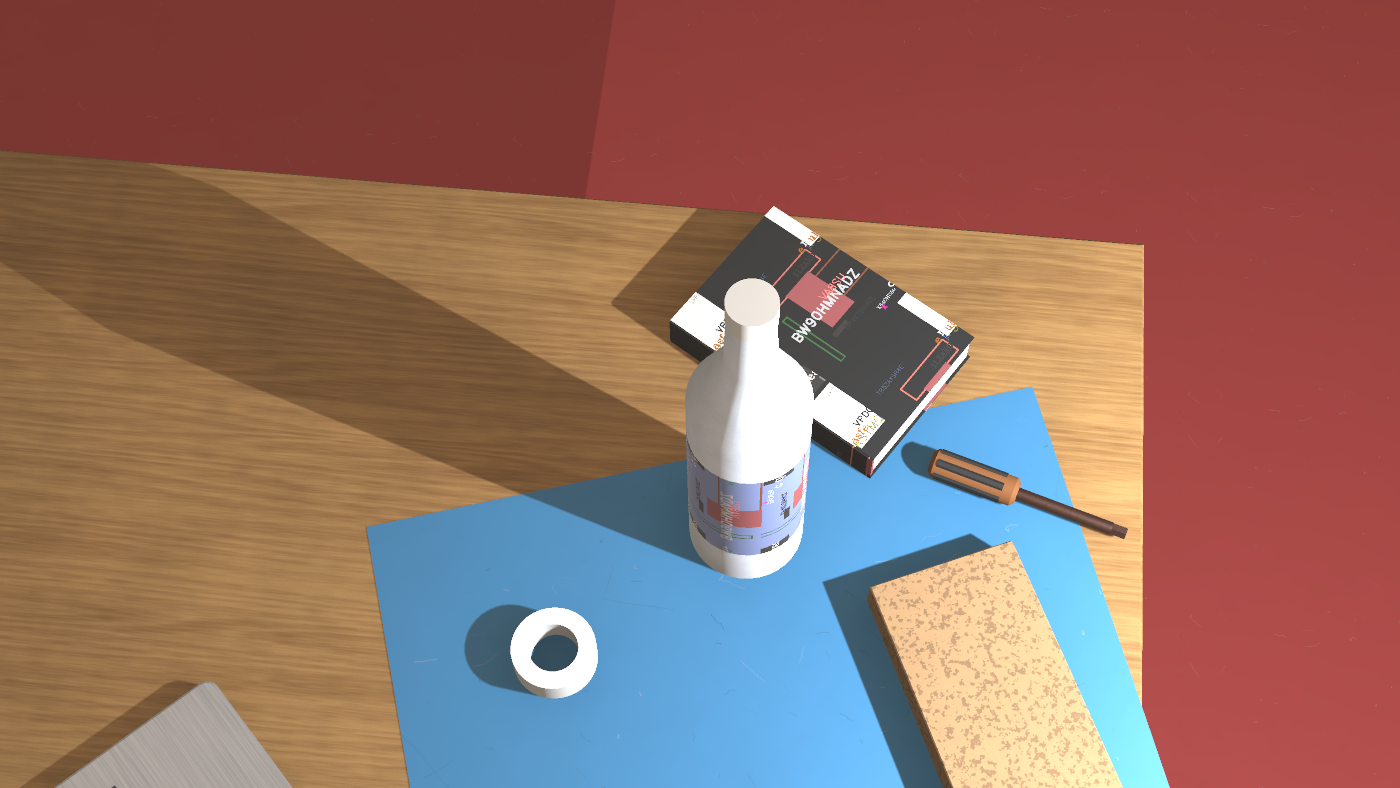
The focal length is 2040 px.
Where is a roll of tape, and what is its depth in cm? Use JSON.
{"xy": [545, 628], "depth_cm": 131.9}
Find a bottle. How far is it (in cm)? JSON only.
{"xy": [748, 441], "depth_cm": 117.6}
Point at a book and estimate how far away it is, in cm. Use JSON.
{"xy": [836, 337], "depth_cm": 139.9}
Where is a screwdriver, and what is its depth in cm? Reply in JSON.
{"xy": [1007, 489], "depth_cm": 135.6}
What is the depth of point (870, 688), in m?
1.314
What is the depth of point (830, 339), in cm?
139.8
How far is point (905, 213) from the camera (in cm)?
245.7
